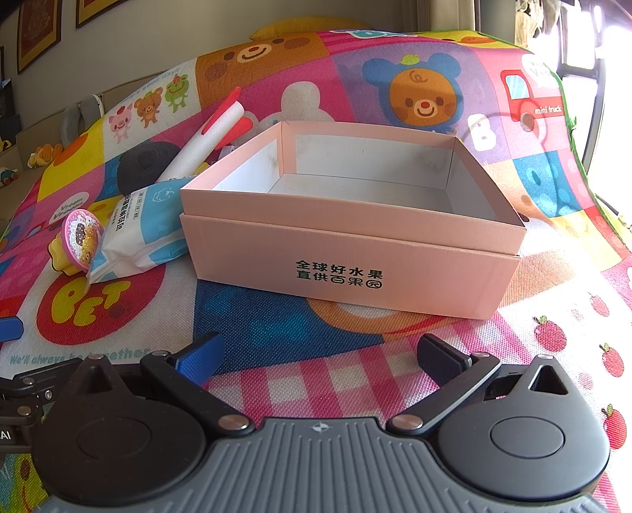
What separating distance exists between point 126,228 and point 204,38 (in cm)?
126.1

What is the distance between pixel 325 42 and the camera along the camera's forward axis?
1.062 ft

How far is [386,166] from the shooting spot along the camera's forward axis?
31.2 cm

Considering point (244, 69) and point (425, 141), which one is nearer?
point (425, 141)

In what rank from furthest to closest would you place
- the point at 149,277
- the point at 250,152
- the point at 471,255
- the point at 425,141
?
the point at 425,141
the point at 250,152
the point at 149,277
the point at 471,255

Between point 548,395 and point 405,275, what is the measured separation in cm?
10.5

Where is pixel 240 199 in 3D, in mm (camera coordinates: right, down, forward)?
(-42, -35, 149)

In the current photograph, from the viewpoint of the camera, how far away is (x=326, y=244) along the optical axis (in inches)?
6.01

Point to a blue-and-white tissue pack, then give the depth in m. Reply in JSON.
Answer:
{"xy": [138, 233], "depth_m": 0.179}

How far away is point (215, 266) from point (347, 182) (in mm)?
194

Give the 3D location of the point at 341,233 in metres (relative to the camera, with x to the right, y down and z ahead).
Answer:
(0.011, -0.016, 0.147)

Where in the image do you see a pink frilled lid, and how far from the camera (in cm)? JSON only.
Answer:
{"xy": [77, 243], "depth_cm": 17.8}

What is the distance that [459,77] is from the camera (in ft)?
0.952

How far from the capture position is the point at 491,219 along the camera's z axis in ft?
0.535

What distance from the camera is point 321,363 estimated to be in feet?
0.473

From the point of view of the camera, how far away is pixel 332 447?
0.161 ft

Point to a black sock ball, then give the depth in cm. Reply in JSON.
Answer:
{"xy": [142, 164], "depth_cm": 26.4}

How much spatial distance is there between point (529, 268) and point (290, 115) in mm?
318

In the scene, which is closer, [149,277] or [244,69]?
[149,277]

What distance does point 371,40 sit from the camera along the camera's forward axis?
0.313 meters

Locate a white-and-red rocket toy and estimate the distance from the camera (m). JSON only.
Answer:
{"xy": [205, 136], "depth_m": 0.284}

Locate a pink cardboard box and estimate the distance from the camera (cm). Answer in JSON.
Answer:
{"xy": [348, 257], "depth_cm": 15.5}
